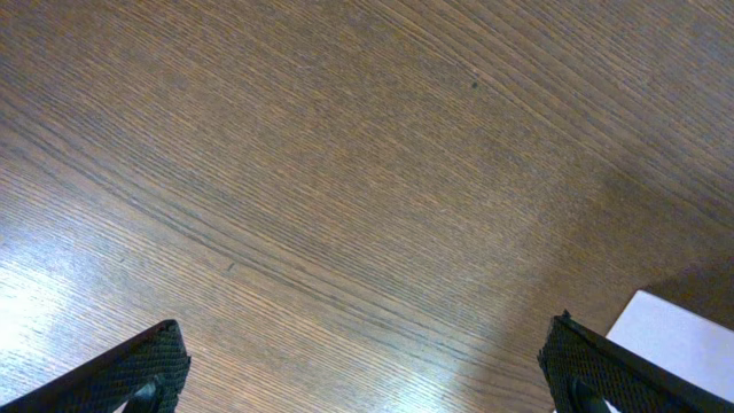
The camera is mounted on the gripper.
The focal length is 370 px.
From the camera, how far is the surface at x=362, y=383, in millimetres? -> around 239 mm
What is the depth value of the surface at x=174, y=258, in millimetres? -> around 218 mm
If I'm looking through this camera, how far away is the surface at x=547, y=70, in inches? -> around 9 in
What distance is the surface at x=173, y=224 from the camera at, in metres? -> around 0.22 m
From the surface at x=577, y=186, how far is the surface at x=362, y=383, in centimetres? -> around 19 cm
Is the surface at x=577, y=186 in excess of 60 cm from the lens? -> no
